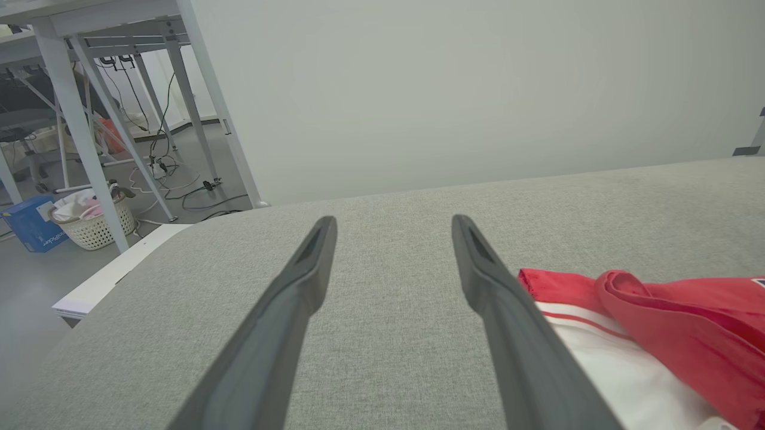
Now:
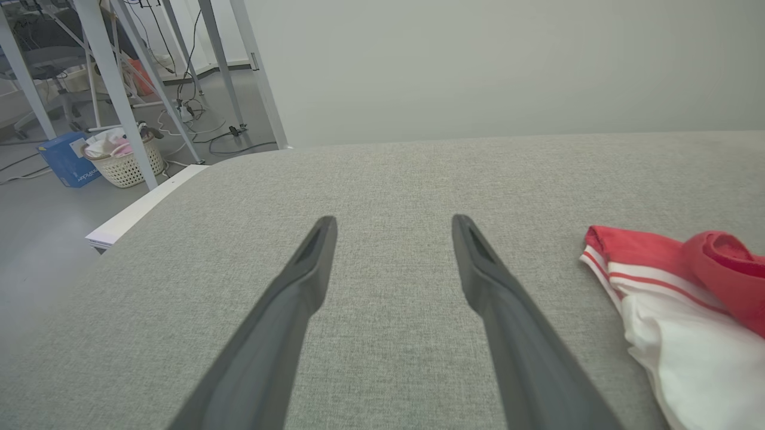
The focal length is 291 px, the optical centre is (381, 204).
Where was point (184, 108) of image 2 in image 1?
[157, 165]
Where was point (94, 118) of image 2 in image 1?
[62, 178]
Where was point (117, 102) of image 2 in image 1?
[87, 162]
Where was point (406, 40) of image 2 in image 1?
[365, 104]
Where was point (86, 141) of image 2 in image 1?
[54, 204]
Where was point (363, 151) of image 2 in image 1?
[328, 208]
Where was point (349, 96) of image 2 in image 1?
[317, 153]
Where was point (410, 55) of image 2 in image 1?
[369, 116]
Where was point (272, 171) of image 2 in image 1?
[243, 233]
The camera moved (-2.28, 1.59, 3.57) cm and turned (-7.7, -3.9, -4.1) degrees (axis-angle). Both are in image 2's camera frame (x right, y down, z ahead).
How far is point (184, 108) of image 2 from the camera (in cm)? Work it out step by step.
Same point in image 1: (157, 165)
Lens distortion: small
Without the rotation = (157, 165) rotated by (7.7, 3.9, 4.1) degrees = (185, 112)
Shift in y = 112 - 108 = 4 px, too small to triangulate
Estimated depth ≈ 180.7 cm
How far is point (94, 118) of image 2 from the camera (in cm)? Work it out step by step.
Same point in image 1: (62, 178)
Lens distortion: too large to triangulate
Estimated depth ≈ 200.1 cm
